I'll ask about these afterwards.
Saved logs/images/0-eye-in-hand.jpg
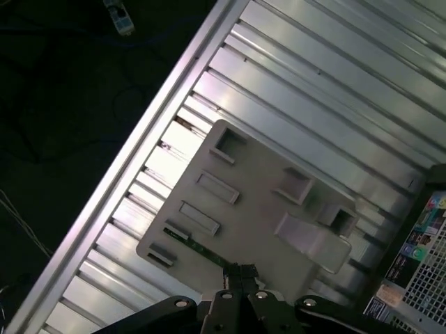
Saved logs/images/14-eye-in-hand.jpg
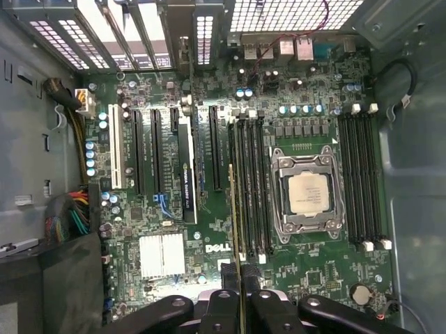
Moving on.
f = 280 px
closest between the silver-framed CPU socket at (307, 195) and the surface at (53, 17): The surface at (53, 17)
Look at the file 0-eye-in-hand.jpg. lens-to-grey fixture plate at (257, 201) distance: 35.8 centimetres
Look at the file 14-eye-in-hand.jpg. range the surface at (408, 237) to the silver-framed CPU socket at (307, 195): 11.0 centimetres
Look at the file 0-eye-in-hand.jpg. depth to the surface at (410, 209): 35.6 centimetres
